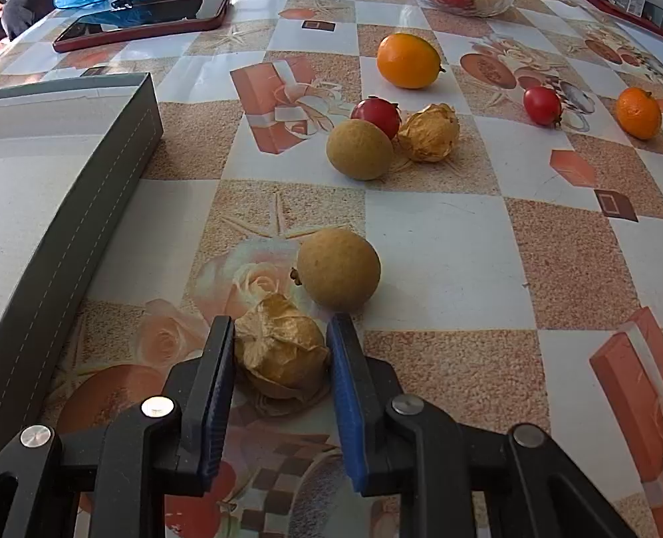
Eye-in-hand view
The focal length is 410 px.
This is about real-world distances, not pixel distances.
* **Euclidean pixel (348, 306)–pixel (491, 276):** 5.9 centimeters
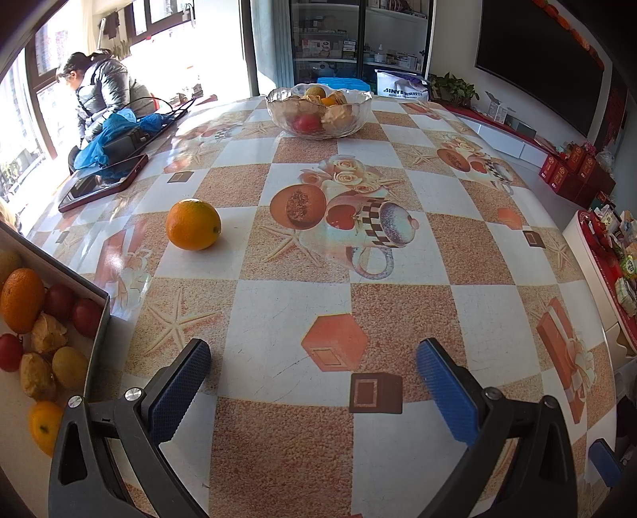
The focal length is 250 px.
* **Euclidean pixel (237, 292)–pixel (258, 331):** 2.7 centimeters
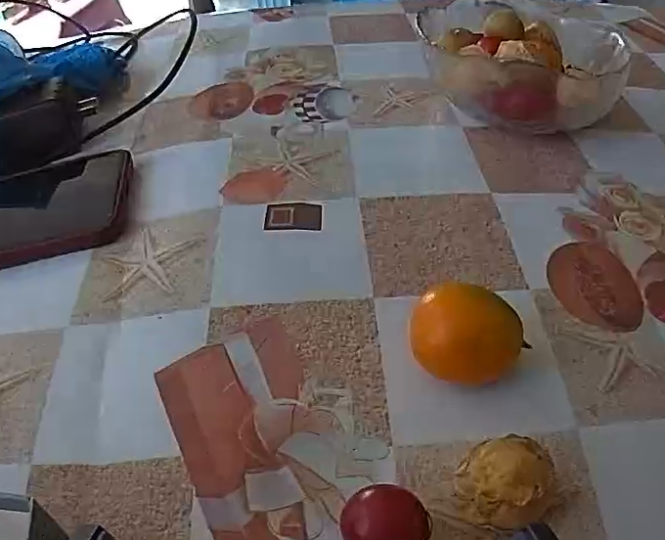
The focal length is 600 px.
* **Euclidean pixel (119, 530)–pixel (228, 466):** 4.1 centimeters
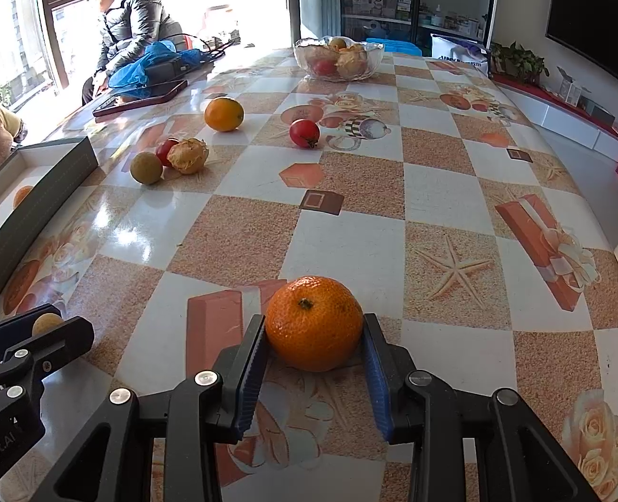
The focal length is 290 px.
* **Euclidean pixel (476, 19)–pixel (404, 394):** 202.4 centimeters
